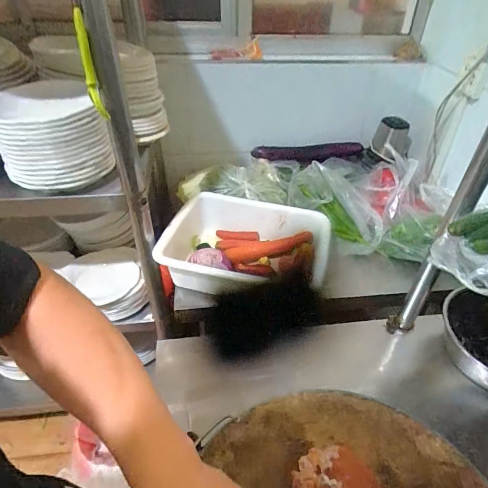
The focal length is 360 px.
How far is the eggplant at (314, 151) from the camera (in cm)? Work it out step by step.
Endpoints: (251, 156), (363, 151)
Physical size: about 35.9 cm
Apparent size = sqrt((363 - 251)^2 + (156 - 151)^2) = 112 px
Distance = focal length * physical size / apparent size = 360 * 35.9 / 112 = 115.4 cm
